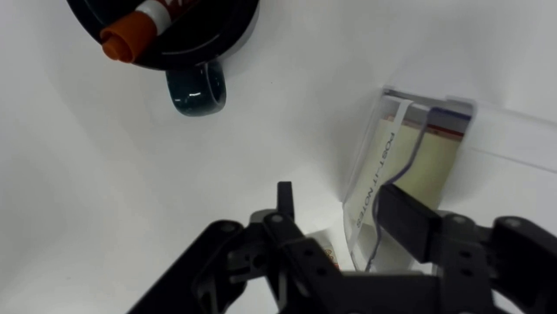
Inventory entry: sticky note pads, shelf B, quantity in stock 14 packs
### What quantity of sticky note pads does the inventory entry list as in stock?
The entry lists 14 packs in stock.

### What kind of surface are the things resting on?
They are resting on a plain white surface.

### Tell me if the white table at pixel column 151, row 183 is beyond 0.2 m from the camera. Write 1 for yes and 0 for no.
1

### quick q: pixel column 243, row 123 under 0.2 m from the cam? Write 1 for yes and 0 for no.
0

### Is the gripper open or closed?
The gripper is open, with its two fingers apart.

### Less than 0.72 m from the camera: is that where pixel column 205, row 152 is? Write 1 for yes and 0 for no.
1

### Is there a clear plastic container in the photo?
Yes, there is.

